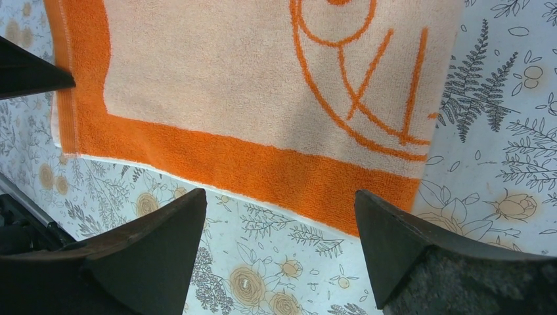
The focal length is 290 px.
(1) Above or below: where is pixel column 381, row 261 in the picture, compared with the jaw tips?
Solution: below
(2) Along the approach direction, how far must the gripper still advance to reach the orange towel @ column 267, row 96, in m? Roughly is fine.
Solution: 0.10 metres
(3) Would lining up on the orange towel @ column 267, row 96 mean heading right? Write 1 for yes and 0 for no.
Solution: 0
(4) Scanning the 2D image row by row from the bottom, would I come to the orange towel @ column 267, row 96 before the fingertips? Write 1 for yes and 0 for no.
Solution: 0
